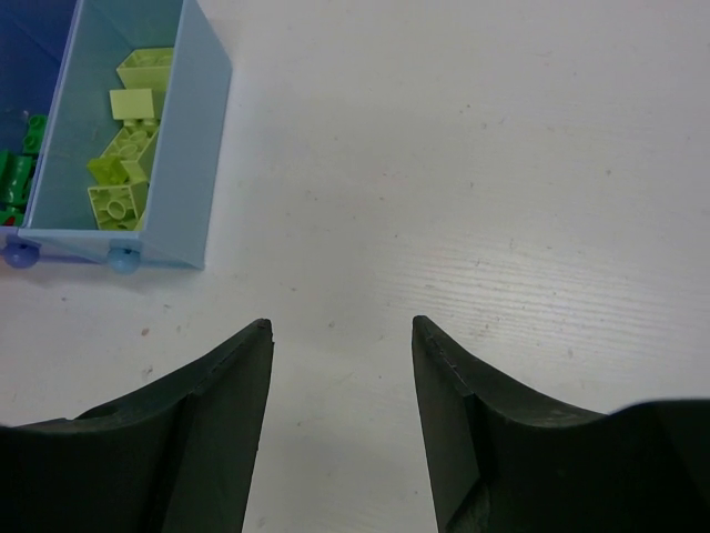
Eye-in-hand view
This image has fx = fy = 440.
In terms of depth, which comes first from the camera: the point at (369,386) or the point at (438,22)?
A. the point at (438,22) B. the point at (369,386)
B
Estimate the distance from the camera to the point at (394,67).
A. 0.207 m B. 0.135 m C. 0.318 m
C
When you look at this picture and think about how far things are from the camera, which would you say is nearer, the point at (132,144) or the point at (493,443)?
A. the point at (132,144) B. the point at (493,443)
B
